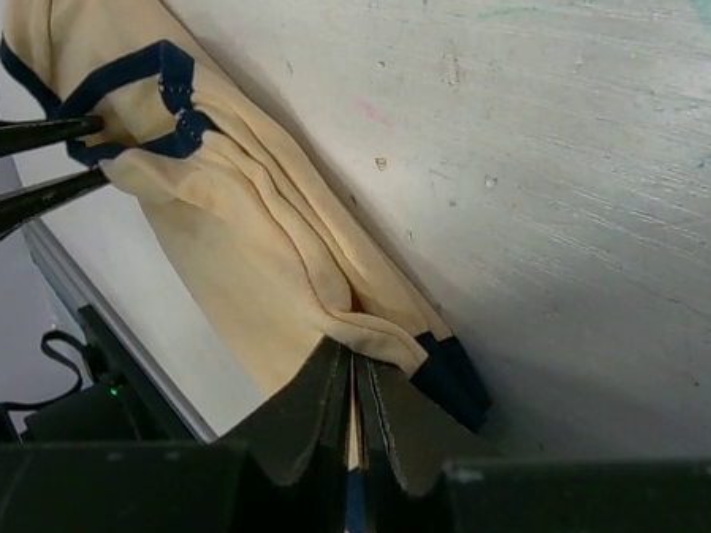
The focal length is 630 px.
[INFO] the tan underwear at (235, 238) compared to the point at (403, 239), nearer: point at (403, 239)
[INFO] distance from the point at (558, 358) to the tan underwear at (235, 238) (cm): 8.6
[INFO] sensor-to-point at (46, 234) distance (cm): 51.7
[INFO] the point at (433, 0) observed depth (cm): 9.9
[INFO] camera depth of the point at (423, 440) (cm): 8.6
